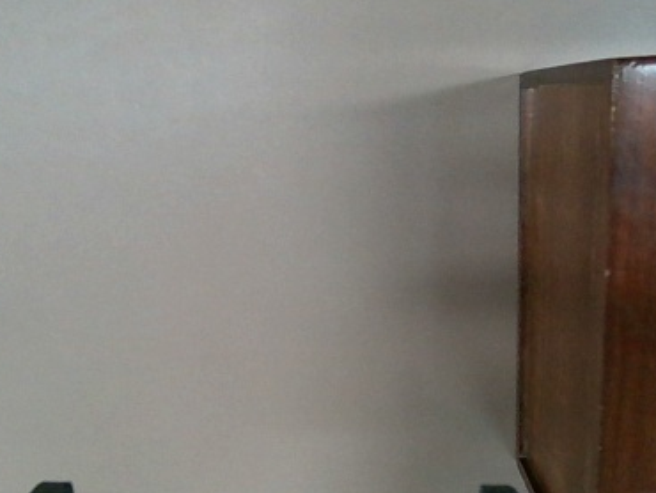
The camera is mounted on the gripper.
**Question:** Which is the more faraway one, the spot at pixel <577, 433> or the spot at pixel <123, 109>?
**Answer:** the spot at pixel <123, 109>

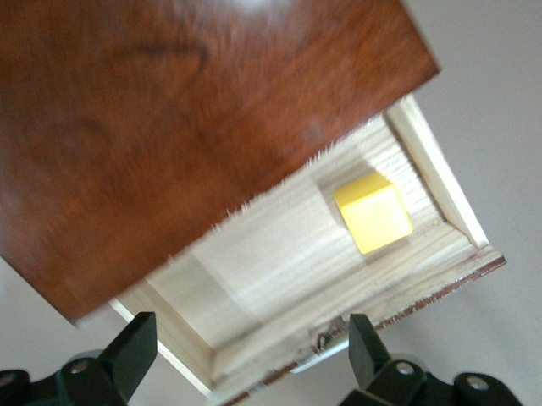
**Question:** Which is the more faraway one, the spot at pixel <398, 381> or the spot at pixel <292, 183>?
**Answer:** the spot at pixel <292, 183>

